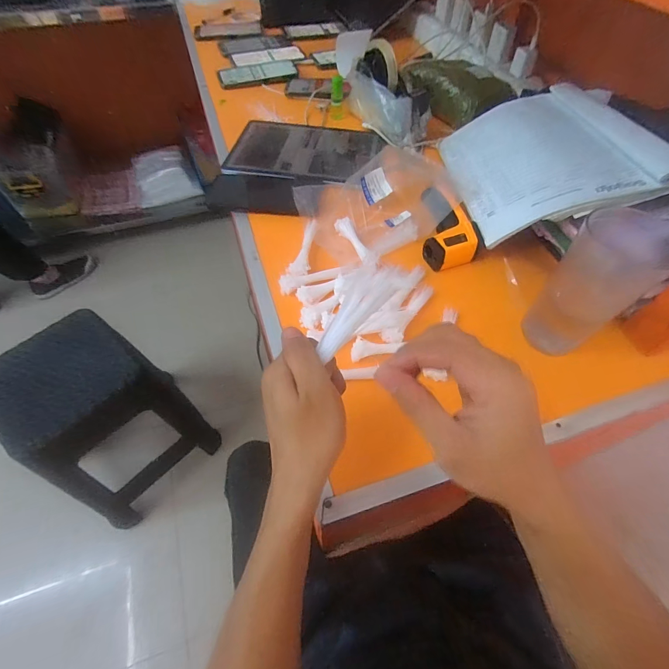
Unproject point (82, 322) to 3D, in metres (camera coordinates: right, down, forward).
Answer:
(-0.593, -0.028, 0.855)

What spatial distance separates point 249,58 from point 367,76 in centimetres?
36.8

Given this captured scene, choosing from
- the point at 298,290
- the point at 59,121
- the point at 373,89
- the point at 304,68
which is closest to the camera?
the point at 298,290

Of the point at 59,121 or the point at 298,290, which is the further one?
the point at 59,121

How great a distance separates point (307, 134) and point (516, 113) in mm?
339

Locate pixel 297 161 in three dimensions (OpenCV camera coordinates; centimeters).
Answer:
(-6.0, -28.5, 60.0)

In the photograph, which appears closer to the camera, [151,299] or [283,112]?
[283,112]

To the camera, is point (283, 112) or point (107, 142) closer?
point (283, 112)

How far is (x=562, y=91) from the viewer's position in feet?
1.842

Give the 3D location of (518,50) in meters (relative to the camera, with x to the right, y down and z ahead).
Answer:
(0.345, -0.533, 0.683)

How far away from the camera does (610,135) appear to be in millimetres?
470

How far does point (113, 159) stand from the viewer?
1.661m

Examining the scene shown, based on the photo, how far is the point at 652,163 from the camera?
41.8 cm

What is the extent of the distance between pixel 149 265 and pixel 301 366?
1.745 meters

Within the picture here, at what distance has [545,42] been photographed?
697 mm

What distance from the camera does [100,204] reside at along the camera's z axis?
1.672 meters

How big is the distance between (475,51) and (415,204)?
500 millimetres

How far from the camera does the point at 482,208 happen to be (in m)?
0.497

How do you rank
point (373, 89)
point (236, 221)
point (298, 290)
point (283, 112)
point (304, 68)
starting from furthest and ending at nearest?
point (304, 68) → point (283, 112) → point (373, 89) → point (236, 221) → point (298, 290)

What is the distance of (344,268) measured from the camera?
470 mm

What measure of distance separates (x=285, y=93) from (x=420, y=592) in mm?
901

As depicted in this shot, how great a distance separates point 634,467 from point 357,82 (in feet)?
3.215

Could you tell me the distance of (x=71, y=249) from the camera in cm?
162.6
